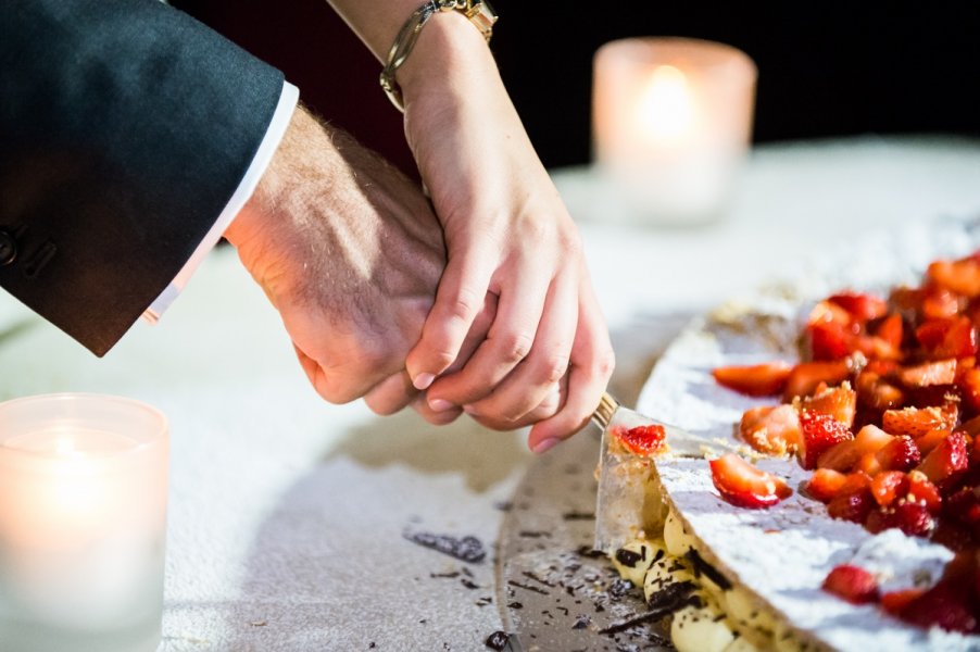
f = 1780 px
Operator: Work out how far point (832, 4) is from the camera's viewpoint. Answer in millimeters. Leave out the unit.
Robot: 1219
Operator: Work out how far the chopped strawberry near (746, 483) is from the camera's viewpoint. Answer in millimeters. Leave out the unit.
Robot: 563
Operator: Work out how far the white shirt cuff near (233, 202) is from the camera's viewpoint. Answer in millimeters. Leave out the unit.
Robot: 552
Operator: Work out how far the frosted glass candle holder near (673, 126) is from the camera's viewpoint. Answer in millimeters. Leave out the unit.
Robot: 924
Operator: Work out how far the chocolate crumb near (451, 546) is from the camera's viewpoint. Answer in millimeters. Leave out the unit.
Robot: 618
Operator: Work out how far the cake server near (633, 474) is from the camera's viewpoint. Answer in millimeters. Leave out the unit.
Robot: 585
